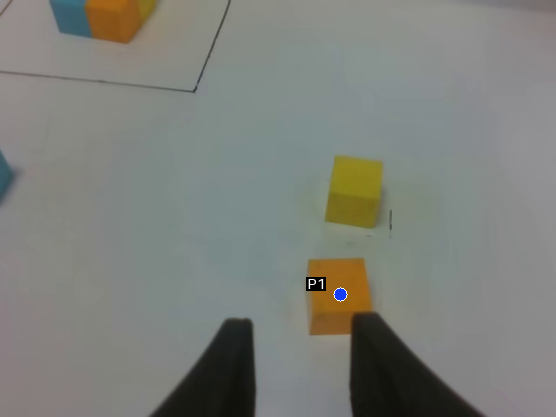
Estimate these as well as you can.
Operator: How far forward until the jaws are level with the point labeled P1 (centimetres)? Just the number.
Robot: 21.0
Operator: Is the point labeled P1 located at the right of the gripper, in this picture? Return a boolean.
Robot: True
